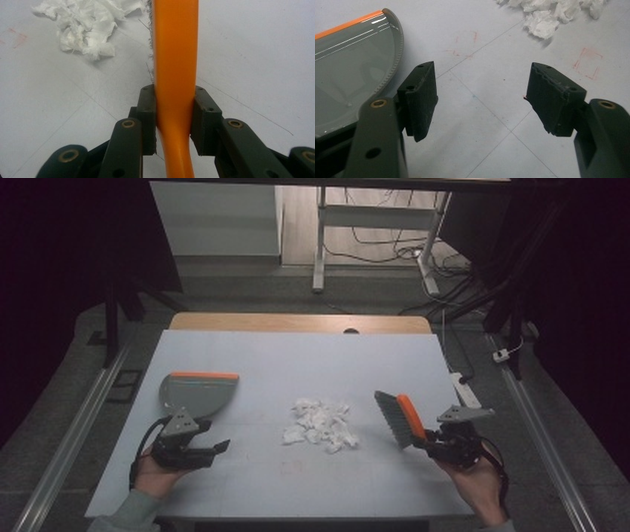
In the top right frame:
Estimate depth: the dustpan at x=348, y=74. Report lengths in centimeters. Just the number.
17.4

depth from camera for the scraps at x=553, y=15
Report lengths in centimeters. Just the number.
23.7

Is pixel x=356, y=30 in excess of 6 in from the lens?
Yes.

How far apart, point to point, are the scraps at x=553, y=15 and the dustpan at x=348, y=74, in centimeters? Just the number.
27.7

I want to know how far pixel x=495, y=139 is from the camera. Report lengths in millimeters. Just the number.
148

